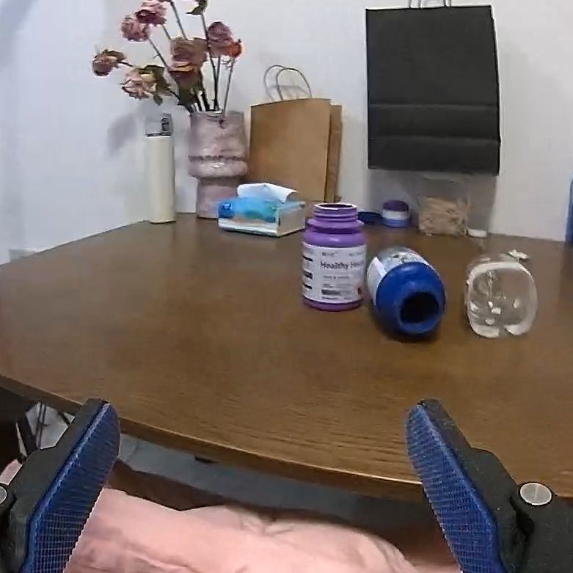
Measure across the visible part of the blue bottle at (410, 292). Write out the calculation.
Physical size ≈ 6.6 cm
Edges: (368, 302), (444, 285)
Apparent size = √((444 - 368)² + (302 - 285)²) = 78 px
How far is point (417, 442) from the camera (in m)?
0.11
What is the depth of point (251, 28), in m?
0.91
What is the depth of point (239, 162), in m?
0.94
